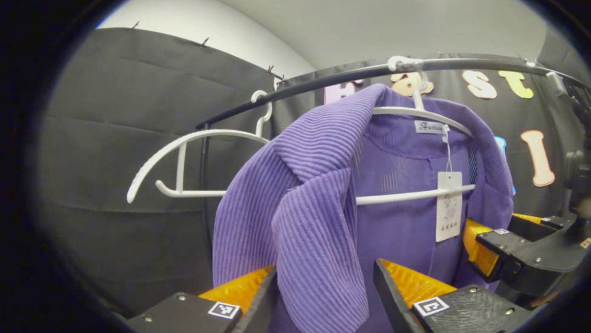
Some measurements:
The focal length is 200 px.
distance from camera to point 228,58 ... 44 inches
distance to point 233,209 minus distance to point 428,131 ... -2 inches
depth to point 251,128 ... 46 inches
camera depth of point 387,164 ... 7 inches
